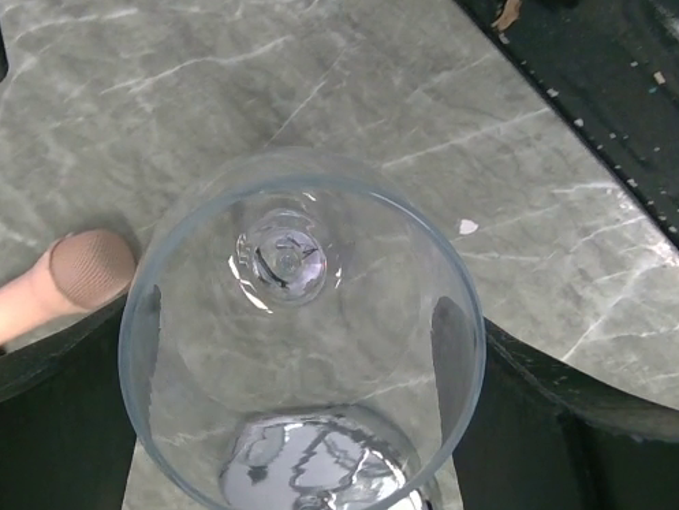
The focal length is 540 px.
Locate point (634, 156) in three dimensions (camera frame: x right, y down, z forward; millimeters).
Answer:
(151, -51, 277)

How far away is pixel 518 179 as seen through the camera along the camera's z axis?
0.957 feet

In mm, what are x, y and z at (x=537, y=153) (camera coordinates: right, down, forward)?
(106, -54, 288)

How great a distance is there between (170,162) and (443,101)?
17.2 centimetres

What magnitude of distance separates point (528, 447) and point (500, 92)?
0.243 m

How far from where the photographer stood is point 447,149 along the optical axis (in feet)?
0.976

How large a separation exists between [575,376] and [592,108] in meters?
0.228

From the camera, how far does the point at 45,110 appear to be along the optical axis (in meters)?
0.351

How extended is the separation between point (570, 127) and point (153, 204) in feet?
0.825

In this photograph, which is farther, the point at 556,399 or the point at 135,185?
the point at 135,185

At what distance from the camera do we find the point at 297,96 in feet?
1.023

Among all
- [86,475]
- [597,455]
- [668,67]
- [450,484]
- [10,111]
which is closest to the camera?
[597,455]

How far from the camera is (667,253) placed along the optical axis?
281 mm

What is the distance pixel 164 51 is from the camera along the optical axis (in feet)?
1.071

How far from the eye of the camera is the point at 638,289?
0.286m

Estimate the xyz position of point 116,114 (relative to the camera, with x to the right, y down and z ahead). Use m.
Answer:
(-0.145, -0.091, 0.340)

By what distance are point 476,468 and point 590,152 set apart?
8.81 inches

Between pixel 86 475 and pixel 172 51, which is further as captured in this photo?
pixel 172 51

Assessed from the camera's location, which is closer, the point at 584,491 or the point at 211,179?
the point at 584,491

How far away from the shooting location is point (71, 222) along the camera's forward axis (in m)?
0.358

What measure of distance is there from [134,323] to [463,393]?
0.075 m

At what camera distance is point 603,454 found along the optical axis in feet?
0.198

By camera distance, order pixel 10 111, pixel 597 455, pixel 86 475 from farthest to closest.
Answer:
pixel 10 111
pixel 86 475
pixel 597 455
